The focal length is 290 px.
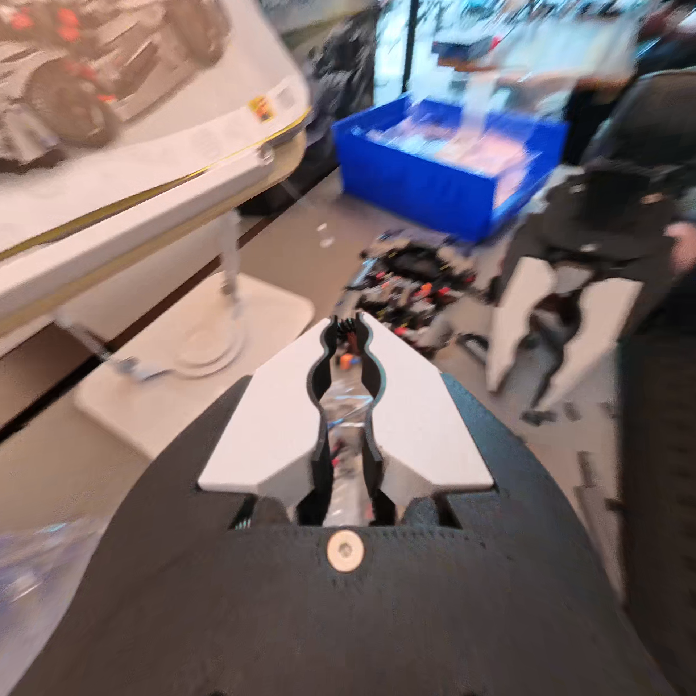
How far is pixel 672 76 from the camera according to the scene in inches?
4.70

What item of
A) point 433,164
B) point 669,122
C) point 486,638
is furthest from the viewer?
point 433,164

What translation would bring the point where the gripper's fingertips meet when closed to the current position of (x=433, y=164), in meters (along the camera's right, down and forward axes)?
(0.111, -0.226, 0.232)

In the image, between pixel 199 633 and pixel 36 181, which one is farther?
pixel 36 181

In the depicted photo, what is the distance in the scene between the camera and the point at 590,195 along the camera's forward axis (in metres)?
0.197

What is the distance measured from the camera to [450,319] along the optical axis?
354 millimetres

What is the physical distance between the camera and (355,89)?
549mm

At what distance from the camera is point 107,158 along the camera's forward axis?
0.539 ft

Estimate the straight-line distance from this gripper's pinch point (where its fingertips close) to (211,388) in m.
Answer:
0.213

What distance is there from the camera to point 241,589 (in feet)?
0.147

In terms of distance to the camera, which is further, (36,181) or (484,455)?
(36,181)

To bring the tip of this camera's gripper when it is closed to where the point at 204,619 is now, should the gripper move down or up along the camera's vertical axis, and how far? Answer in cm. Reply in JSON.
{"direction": "down", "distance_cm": 5.4}

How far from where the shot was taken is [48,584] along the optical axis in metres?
0.211

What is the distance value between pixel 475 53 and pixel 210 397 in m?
1.794

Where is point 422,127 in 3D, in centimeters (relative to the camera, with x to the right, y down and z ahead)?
(13.6, -40.1, 53.2)

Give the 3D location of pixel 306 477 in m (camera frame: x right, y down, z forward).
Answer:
(-0.010, 0.031, 0.070)

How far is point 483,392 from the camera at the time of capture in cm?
29.5

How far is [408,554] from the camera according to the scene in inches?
1.91

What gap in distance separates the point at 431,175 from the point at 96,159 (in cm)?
36.9

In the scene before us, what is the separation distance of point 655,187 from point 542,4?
2732 millimetres

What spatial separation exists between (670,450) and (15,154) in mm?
467

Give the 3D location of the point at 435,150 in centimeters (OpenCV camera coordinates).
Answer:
(14.7, -32.9, 48.7)

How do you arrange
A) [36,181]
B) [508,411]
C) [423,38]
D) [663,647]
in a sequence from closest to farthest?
[36,181]
[663,647]
[508,411]
[423,38]

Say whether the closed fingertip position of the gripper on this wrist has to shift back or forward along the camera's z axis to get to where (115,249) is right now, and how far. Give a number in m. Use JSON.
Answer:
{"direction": "forward", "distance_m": 0.018}

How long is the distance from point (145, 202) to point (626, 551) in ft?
1.293

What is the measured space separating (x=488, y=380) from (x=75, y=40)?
0.331 m

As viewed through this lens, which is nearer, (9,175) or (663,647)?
(9,175)
